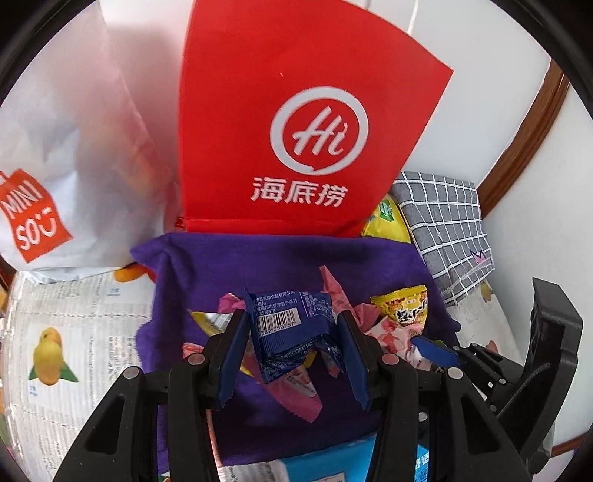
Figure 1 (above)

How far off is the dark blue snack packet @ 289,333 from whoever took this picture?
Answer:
0.105 m
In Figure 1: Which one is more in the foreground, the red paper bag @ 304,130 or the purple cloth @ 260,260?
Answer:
the red paper bag
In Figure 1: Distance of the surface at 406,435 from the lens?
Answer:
0.039 m
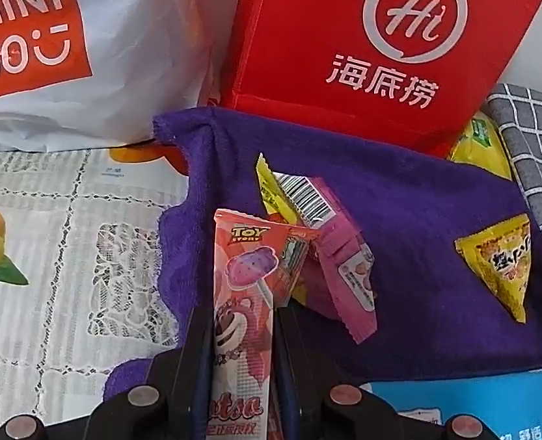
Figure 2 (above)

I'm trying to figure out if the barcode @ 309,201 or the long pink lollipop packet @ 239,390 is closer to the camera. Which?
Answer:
the long pink lollipop packet
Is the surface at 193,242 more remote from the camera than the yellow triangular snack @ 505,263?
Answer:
no
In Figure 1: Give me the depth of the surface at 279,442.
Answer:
0.140 m
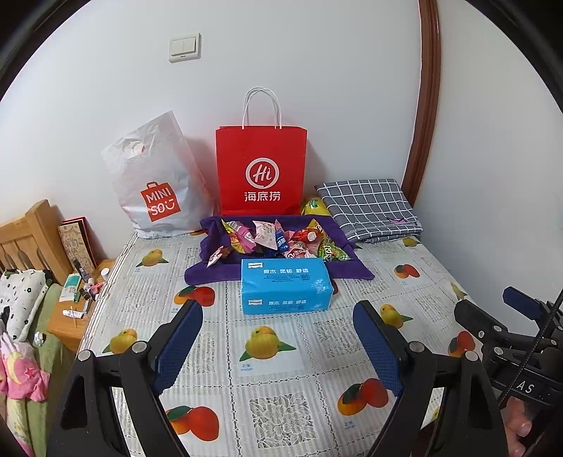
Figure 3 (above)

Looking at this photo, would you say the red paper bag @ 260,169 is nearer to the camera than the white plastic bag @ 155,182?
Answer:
no
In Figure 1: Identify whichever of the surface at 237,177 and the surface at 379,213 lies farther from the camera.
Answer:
the surface at 379,213
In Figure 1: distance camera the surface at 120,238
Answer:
0.166 m
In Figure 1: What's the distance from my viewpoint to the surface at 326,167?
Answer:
0.193 m
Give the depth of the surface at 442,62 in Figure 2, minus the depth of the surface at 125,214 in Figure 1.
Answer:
0.122 m
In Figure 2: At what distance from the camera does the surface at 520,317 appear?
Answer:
0.284 m
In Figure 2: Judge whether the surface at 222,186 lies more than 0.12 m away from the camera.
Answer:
yes
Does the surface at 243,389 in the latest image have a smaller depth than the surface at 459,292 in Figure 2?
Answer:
yes
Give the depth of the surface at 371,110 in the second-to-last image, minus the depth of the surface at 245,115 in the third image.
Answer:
-0.201 m
